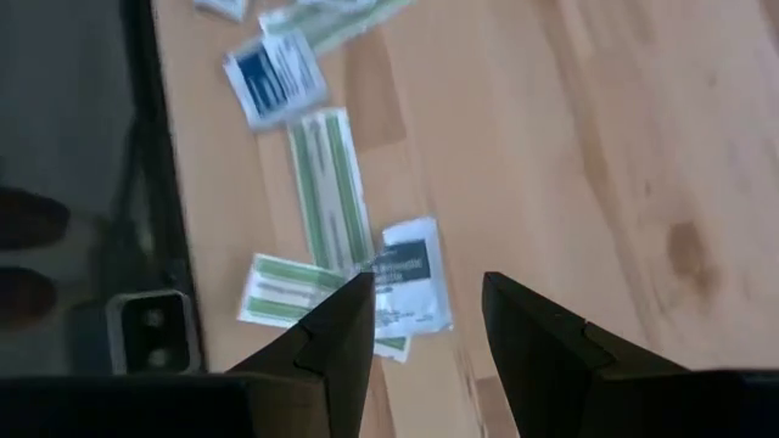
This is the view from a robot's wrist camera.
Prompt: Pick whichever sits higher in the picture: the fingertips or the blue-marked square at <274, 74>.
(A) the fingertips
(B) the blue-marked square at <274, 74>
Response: B

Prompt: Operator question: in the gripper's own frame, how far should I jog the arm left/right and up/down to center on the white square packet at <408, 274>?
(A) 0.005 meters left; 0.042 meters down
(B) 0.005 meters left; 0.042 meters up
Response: A

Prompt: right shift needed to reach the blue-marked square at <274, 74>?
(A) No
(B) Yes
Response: A

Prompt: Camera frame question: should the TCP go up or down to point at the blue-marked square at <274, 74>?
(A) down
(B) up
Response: B

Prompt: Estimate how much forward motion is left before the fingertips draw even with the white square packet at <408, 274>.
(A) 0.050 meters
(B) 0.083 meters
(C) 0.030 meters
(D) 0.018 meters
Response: B

